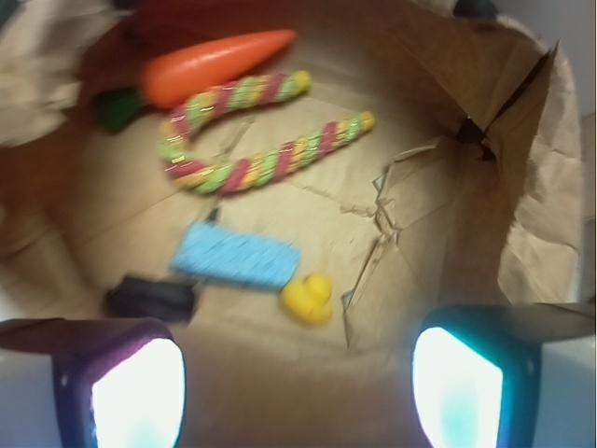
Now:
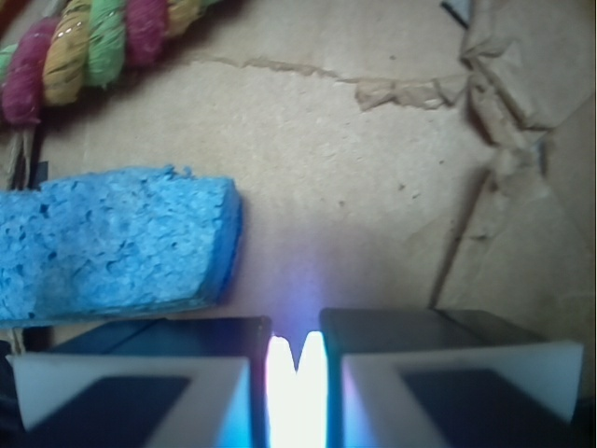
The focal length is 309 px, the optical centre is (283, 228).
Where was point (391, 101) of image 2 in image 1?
[351, 211]
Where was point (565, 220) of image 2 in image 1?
[403, 260]
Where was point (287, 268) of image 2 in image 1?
[308, 264]
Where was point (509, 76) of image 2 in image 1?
[390, 210]
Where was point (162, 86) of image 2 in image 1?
[272, 189]
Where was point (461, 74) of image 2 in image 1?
[375, 207]
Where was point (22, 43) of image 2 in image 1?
[235, 167]
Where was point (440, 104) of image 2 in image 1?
[367, 215]
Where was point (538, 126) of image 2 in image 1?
[397, 228]
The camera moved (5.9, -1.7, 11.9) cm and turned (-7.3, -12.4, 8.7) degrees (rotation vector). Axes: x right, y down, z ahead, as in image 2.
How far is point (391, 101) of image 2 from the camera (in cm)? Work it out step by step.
Match in image 1: (351, 211)
Lens distortion: small
Corrected for the turn = (351, 211) rotated by (7.3, 12.4, -8.7) degrees = (421, 152)
Parallax in y = 152 − 101 = 51 px
Pixels from centre = 152 − 228 = -76 px
Depth = (focal length × move down − pixels from centre × move ahead) ÷ parallax = (309 × (-1.7) − (-76) × 11.9) ÷ 51 = (-525.3 − (-904.4)) ÷ 51 = 379.1 ÷ 51 = 7.4 cm
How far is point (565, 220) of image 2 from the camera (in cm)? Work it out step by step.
Match in image 1: (403, 260)
Lens distortion: too large to triangulate
Depth by eye ≈ 6.3 cm
